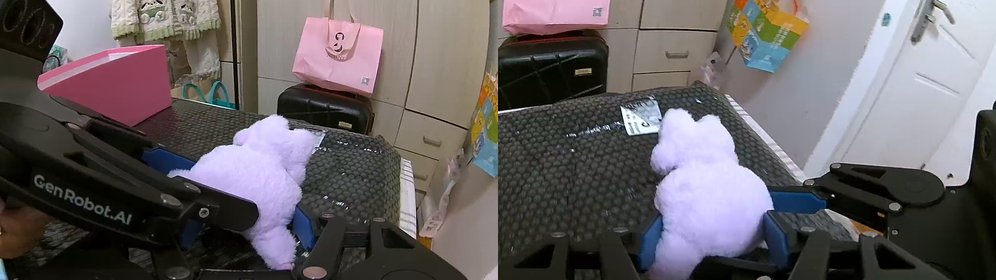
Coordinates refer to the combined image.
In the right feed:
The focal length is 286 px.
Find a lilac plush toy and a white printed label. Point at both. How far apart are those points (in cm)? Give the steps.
Lilac plush toy: at (705, 196), depth ≈ 14.3 cm
White printed label: at (640, 118), depth ≈ 27.6 cm
Offset across the image ≈ 8.7 cm
Depth offset = 27.6 - 14.3 = 13.3 cm
Straight-line distance = √(offset across the image² + depth offset²) = √(8.7² + 13.3²) = 15.9 cm
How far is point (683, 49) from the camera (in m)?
1.086
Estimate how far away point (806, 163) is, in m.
0.788
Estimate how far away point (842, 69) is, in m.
0.636
